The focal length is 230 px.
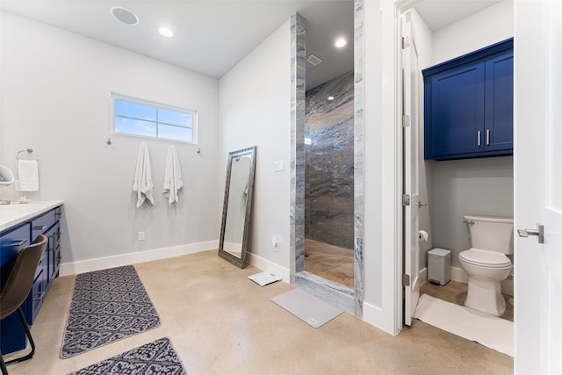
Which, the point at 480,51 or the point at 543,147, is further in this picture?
the point at 480,51

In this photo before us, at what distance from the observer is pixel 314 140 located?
4.38m

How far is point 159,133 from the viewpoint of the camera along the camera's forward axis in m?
3.41

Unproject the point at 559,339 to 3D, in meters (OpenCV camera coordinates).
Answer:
(0.79, 0.43, 0.66)

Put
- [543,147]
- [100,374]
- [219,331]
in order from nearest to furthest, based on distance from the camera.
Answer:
1. [543,147]
2. [100,374]
3. [219,331]

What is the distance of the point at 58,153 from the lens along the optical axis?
2.65 meters

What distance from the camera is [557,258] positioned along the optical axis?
0.67m

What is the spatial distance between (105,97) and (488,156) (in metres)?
4.43

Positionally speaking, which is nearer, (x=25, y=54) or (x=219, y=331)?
(x=219, y=331)

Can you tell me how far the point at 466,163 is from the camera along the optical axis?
2.55m

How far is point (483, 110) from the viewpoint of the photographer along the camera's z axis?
7.30 feet

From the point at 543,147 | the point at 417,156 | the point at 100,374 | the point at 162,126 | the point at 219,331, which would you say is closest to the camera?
the point at 543,147

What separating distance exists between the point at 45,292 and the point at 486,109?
4.31 metres

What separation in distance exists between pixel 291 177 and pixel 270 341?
1481mm

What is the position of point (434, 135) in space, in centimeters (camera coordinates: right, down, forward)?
(167, -56, 253)

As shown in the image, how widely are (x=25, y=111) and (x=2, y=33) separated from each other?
2.56 ft

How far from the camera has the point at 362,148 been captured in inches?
72.4

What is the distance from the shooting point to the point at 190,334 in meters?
1.66

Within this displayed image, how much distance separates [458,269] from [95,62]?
4946mm

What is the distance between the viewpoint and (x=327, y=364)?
1372 millimetres

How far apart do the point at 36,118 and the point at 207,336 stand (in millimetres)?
2960

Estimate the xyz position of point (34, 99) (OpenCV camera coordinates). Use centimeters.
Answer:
(-269, -96, 253)

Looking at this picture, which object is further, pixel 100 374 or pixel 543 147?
pixel 100 374
